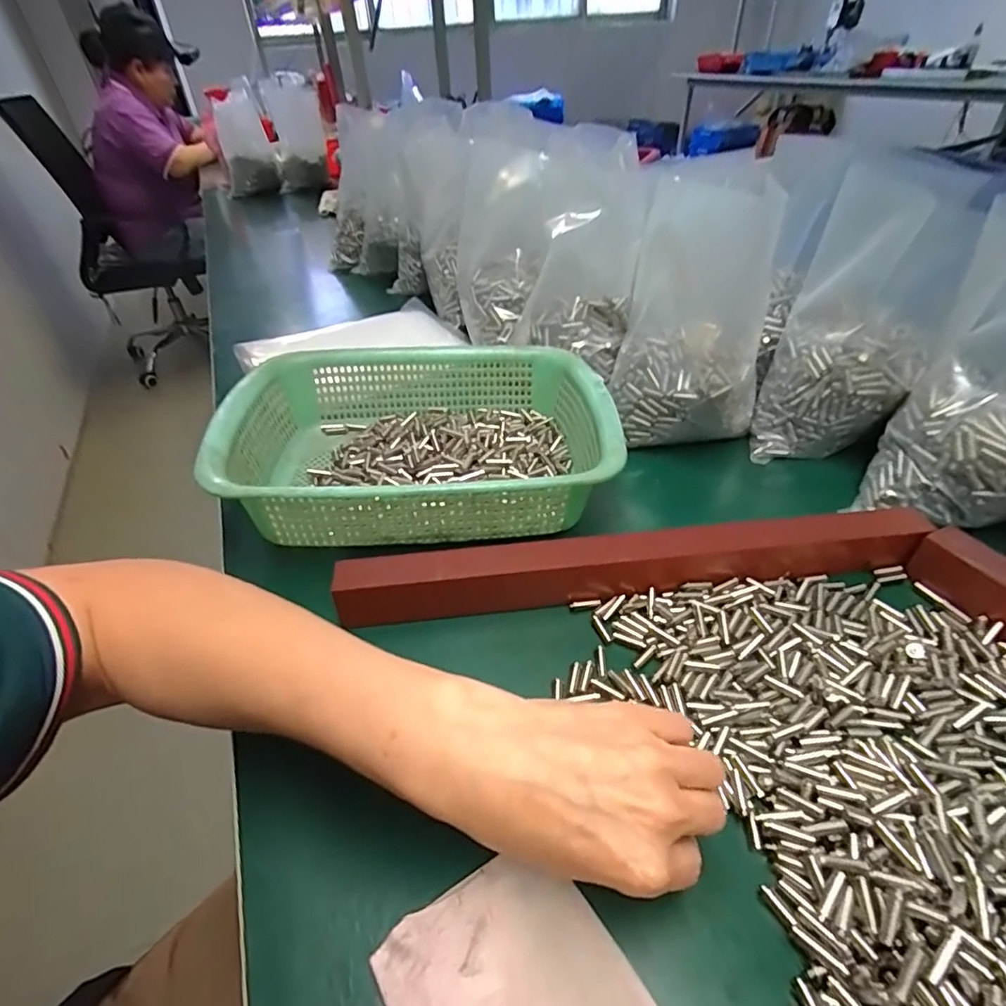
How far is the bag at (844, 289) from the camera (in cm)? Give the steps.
Endpoints: (876, 163), (755, 463)
Real size ≈ 26.9 cm
Apparent size = sqrt((876 - 755)^2 + (463 - 163)^2) = 323 px
Focal length ≈ 540 px
Distance from the camera = focal length * real size / apparent size = 540 * 26.9 / 323 = 45.0 cm
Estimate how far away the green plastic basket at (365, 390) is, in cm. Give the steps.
Endpoints: (194, 462), (627, 451)
Real size ≈ 36.0 cm
Apparent size = sqrt((627 - 194)^2 + (462 - 451)^2) = 433 px
Distance from the camera = focal length * real size / apparent size = 540 * 36.0 / 433 = 44.9 cm
